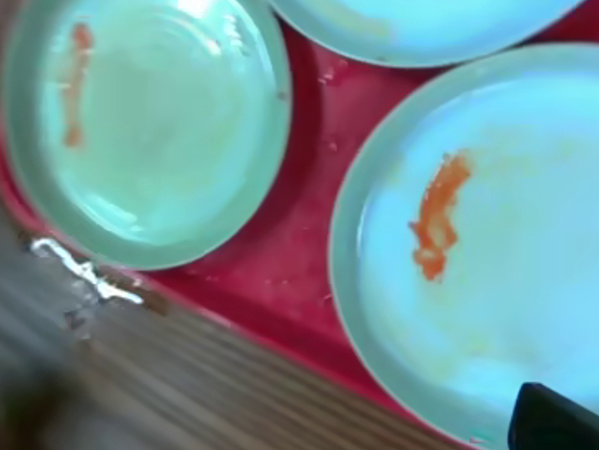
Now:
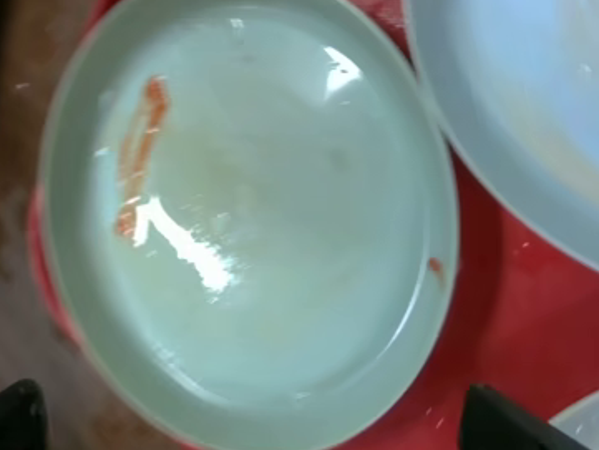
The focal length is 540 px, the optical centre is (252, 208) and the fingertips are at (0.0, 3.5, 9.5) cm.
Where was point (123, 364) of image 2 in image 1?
[83, 235]
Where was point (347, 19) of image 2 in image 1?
out of view
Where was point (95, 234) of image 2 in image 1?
[47, 150]
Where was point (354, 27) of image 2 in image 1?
out of view
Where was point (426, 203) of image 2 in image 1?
[270, 58]
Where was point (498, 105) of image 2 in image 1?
out of view
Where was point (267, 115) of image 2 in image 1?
[164, 29]
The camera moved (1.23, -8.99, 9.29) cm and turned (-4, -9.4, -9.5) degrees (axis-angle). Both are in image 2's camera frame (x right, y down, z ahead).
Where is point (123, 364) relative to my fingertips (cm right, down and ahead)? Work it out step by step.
Match in image 1: (83, 235)
Lens distortion: small
Corrected for the turn = (83, 235) rotated by (4, 9.4, 9.5) degrees = (177, 177)
Disparity in y = 177 − 364 = -187 px
Pixels from centre = 177 − 208 = -31 px
Depth = (focal length × move down − pixels from centre × move ahead) / disparity = (540 × (-8.99) − (-31) × 9.29) / (-187) = (-4854.6 − (-287.99)) / (-187) = -4566.61 / (-187) = 24.4 cm
Right of the camera = (x − centre x) × depth / focal length = (123 − 252) × 24.4 / 540 = -5.8 cm
Down from the camera = (y − centre y) × depth / focal length = (364 − 208) × 24.4 / 540 = 7.0 cm
Offset = (right, down, depth) − fingertips = (-5.8, 7.0, 24.4) − (0.0, 3.5, 9.5) = (-5.8, 3.5, 14.9) cm
Is that point where the fingertips would close? no
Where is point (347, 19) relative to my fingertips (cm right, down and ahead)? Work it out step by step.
Match in image 1: out of view, so can't triangulate
Estimated depth ≈ 17.8 cm
Right of the camera = (x − centre x) × depth / focal length = (347 − 252) × 17.8 / 540 = 3.1 cm
Down from the camera = (y − centre y) × depth / focal length = (19 − 208) × 17.8 / 540 = -6.2 cm
Offset = (right, down, depth) − fingertips = (3.1, -6.2, 17.8) − (0.0, 3.5, 9.5) = (3.1, -9.7, 8.3) cm
Is that point where the fingertips would close? no
